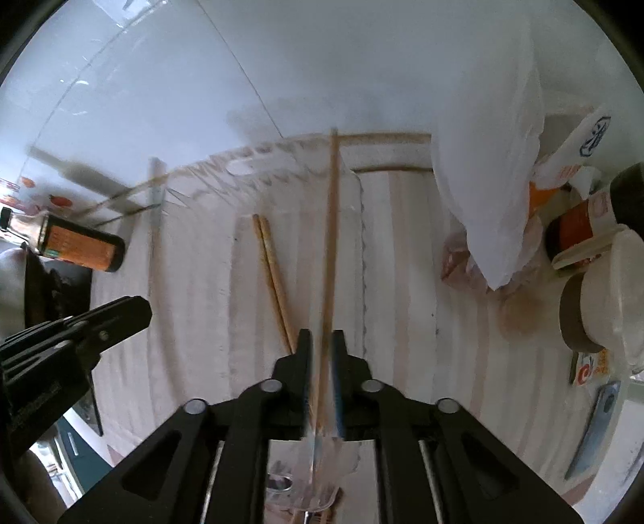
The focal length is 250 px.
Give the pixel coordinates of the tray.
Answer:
[358,190]

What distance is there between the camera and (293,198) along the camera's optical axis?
0.852 ft

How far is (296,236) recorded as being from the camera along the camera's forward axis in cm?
25.3

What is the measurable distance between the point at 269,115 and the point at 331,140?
0.201ft

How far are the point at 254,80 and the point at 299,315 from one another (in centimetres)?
21.2

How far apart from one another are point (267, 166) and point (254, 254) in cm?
9.7

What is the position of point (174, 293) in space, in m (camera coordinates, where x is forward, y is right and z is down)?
(0.278, -0.188, 0.024)

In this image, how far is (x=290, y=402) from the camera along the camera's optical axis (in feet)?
0.241

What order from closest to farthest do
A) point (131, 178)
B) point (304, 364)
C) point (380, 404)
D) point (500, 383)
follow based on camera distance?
1. point (380, 404)
2. point (304, 364)
3. point (500, 383)
4. point (131, 178)

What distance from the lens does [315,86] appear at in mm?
148

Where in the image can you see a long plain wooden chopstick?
[331,242]

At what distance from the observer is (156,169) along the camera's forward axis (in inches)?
9.41

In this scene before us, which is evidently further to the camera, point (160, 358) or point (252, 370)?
point (160, 358)

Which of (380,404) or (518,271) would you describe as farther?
(518,271)

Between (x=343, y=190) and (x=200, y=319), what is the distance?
0.716 ft

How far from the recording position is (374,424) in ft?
0.213

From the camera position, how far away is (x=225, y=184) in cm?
27.4

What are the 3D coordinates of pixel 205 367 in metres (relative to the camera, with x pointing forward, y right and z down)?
(0.255, -0.136, 0.108)

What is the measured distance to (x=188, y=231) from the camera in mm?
286
